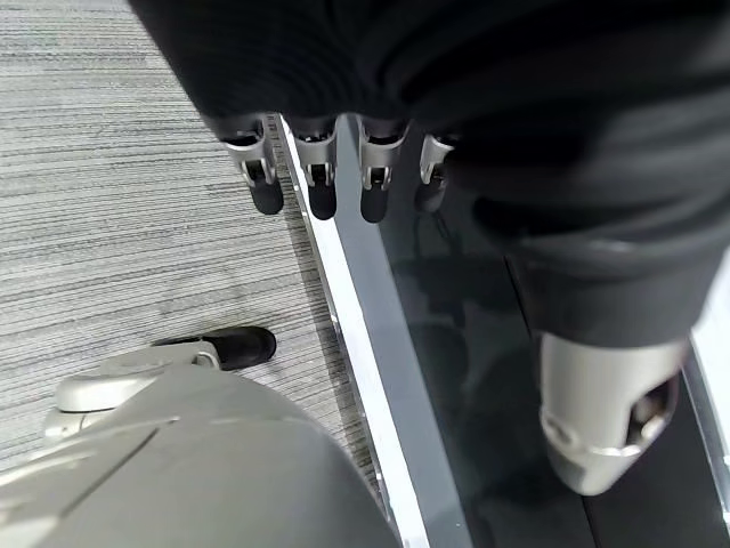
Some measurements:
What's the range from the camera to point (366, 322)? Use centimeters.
50.0 cm
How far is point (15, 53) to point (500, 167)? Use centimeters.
81.7 cm
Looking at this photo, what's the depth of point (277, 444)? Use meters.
0.099 m
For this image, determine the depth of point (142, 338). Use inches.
21.3 in
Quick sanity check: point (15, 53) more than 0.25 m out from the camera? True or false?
true
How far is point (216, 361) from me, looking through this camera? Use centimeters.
30.2 cm
